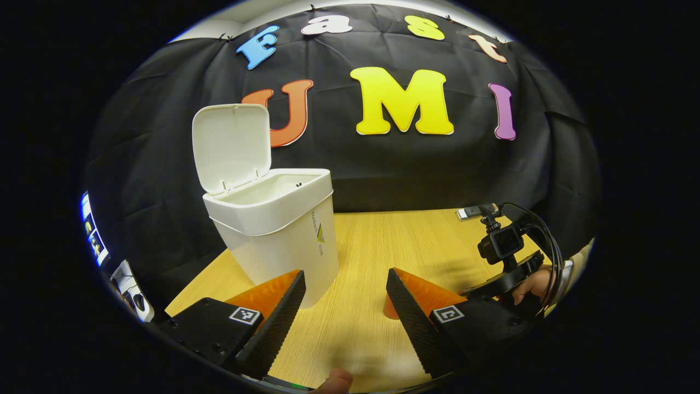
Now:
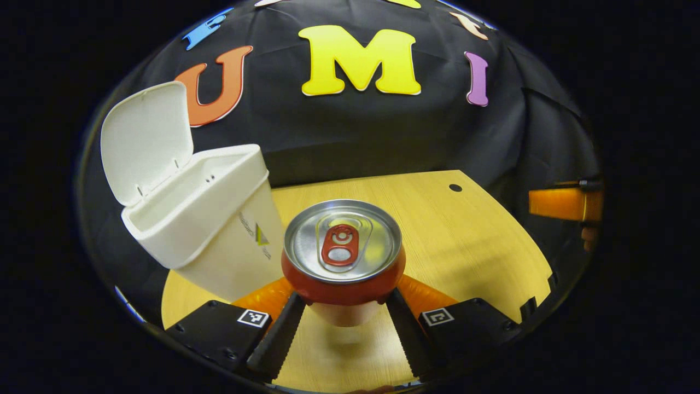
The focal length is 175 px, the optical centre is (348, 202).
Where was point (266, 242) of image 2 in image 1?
[322, 240]
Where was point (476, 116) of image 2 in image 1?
[505, 149]
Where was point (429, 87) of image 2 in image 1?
[460, 126]
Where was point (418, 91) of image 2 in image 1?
[451, 130]
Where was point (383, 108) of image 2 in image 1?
[422, 147]
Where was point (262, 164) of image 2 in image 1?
[330, 184]
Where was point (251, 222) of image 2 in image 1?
[318, 222]
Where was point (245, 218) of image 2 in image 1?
[315, 217]
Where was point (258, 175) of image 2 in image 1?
[327, 190]
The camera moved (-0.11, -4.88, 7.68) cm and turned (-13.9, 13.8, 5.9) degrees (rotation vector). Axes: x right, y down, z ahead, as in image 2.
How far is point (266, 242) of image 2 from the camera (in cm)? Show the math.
In image 1: (322, 240)
Lens distortion: too large to triangulate
Depth by eye ≈ 22.2 cm
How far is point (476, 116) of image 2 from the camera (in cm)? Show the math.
In image 1: (505, 149)
Lens distortion: too large to triangulate
Depth by eye ≈ 44.6 cm
